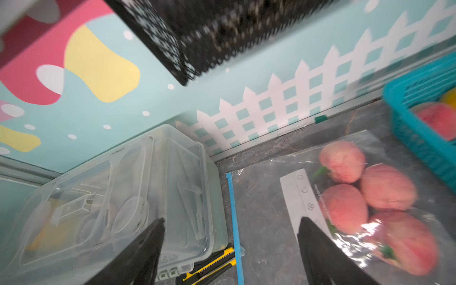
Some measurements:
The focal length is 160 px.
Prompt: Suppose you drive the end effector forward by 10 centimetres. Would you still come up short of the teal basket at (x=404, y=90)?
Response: yes

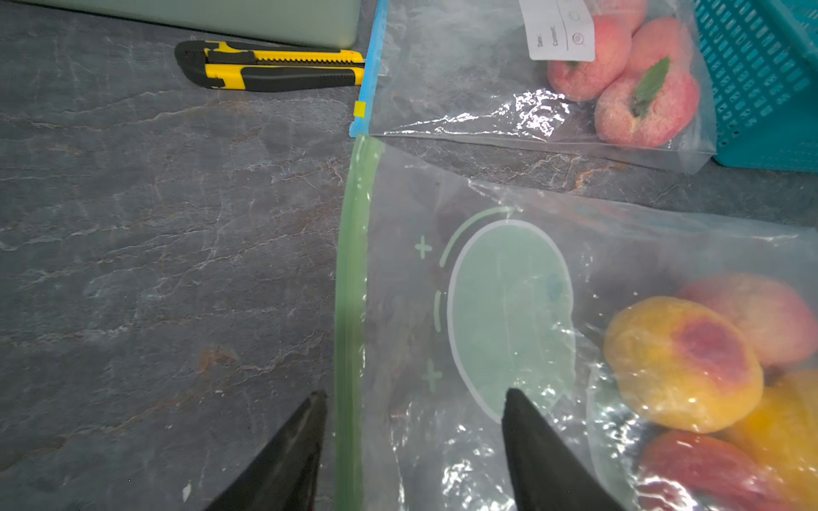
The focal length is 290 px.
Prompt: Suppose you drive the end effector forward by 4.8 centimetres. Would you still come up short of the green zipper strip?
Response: yes

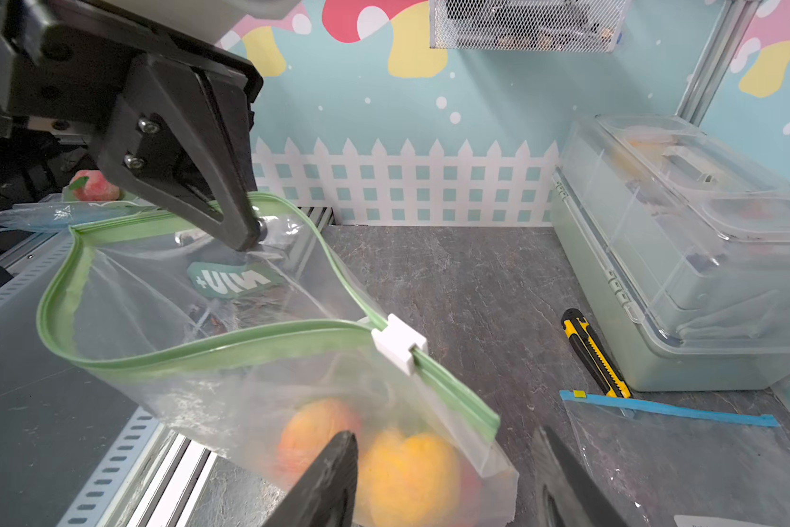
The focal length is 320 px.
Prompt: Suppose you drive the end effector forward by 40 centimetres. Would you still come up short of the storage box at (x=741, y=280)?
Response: no

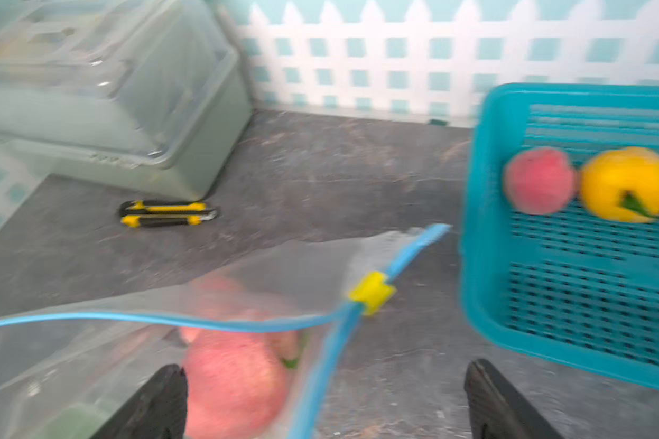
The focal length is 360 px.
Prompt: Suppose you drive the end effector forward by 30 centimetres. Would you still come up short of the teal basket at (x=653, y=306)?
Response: no

